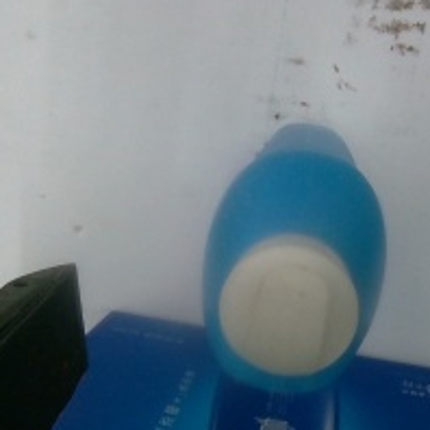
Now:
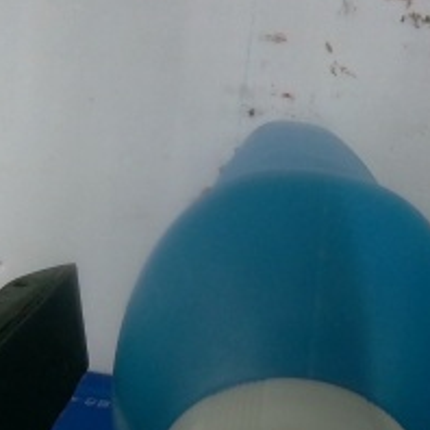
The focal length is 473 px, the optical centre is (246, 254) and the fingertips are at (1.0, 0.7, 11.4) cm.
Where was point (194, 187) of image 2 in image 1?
[232, 173]
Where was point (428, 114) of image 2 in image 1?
[412, 119]
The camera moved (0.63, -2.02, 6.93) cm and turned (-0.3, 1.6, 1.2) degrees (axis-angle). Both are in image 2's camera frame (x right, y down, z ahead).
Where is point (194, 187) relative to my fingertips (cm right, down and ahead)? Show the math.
Same point in image 1: (232, 173)
Lens distortion: small
With the camera's turn undone = (232, 173) rotated by (0.3, -1.6, -1.2) degrees = (217, 171)
Disparity in x = 217 - 194 = 23 px
Pixels from centre = 217 - 246 = -29 px
Depth = (focal length × move right - pixels from centre × move ahead) / disparity = (473 × 0.63 - (-29) × 6.93) / 23 = (297.99 - (-200.97)) / 23 = 498.96 / 23 = 21.7 cm
Right of the camera = (x - centre x) × depth / focal length = (194 - 246) × 21.7 / 473 = -2.4 cm
Down from the camera = (y - centre y) × depth / focal length = (187 - 254) × 21.7 / 473 = -3.1 cm
Offset = (right, down, depth) - fingertips = (-2.4, -3.1, 21.7) - (1.0, 0.7, 11.4) = (-3.4, -3.8, 10.3) cm
Would closing now pinch that exact spot? no
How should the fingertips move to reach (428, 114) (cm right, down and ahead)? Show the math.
Same point in image 1: (412, 119)
Lens distortion: small
With the camera's turn undone = (412, 119) rotated by (0.3, -1.6, -1.2) degrees = (395, 114)
Disparity in x = 395 - 428 = -33 px
Pixels from centre = 395 - 246 = 149 px
Depth = (focal length × move right - pixels from centre × move ahead) / disparity = (473 × 0.63 - 149 × 6.93) / (-33) = (297.99 - 1032.57) / (-33) = -734.58 / (-33) = 22.3 cm
Right of the camera = (x - centre x) × depth / focal length = (428 - 246) × 22.3 / 473 = 8.6 cm
Down from the camera = (y - centre y) × depth / focal length = (114 - 254) × 22.3 / 473 = -6.6 cm
Offset = (right, down, depth) - fingertips = (8.6, -6.6, 22.3) - (1.0, 0.7, 11.4) = (7.6, -7.3, 10.9) cm
Would closing now pinch that exact spot? no
